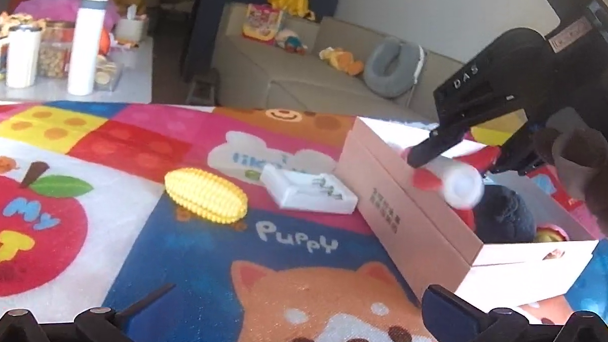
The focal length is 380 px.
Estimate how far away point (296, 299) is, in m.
0.219
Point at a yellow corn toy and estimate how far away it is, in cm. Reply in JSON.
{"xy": [205, 196], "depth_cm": 24.9}
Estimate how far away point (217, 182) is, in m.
0.255
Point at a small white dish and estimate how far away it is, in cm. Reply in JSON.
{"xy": [309, 191], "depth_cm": 32.0}
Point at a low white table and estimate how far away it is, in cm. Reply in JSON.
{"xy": [46, 89], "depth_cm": 68.2}
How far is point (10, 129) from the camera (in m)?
0.270
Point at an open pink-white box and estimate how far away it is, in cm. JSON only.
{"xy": [421, 226], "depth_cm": 25.5}
